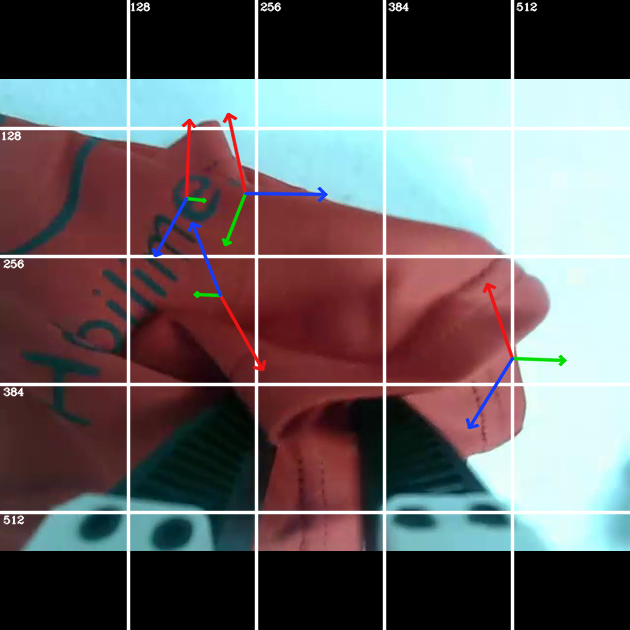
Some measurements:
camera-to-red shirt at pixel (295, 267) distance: 122 mm.
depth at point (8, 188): 114 mm.
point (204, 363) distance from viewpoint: 124 mm.
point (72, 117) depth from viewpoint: 134 mm.
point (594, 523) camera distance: 166 mm.
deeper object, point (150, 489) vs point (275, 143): Point (275, 143).
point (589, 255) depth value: 142 mm.
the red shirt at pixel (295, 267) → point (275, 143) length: 42 mm.
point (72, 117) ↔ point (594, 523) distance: 227 mm.
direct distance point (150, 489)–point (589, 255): 140 mm.
